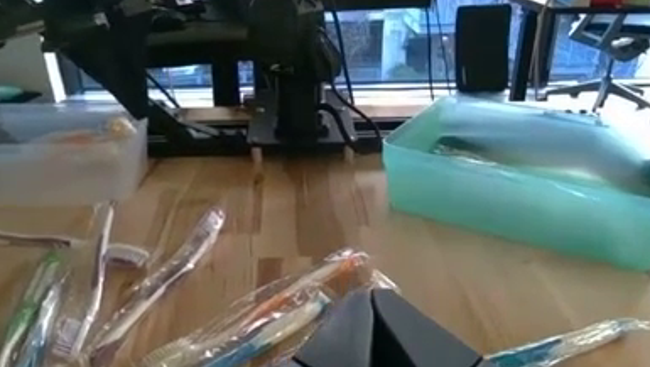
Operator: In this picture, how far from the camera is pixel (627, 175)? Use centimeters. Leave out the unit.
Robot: 57
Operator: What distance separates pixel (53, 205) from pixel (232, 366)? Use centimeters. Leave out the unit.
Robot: 30
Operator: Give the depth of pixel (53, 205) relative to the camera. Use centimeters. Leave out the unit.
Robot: 53
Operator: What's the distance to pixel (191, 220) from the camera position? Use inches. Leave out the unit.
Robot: 20
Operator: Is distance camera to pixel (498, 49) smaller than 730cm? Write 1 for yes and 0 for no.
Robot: 1
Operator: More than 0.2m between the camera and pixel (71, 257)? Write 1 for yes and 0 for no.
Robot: 1
